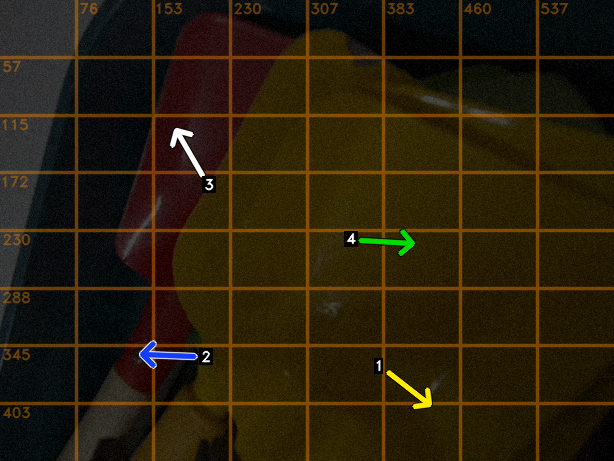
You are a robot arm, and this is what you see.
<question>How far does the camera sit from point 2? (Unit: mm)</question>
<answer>143</answer>
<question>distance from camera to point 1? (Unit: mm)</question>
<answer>109</answer>
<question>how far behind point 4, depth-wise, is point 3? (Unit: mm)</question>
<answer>32</answer>
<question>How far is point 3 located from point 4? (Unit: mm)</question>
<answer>78</answer>
